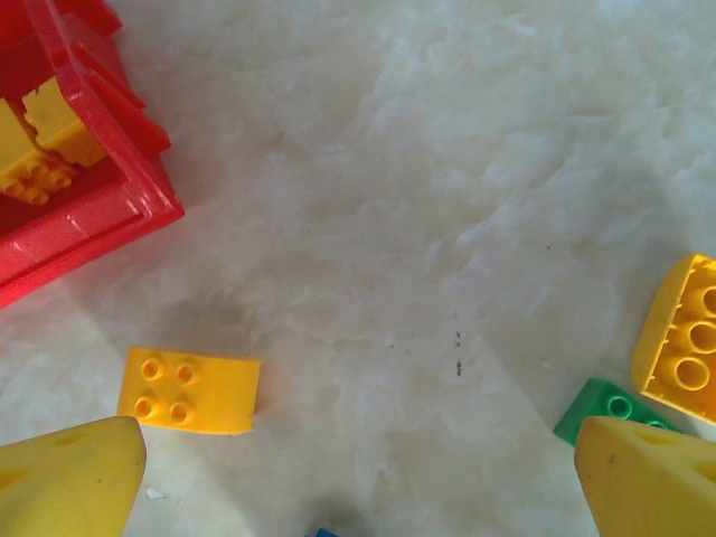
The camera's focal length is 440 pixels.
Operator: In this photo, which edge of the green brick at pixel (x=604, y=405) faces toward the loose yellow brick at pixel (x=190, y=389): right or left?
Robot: Left.
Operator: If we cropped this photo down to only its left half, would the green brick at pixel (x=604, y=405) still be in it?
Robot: No.
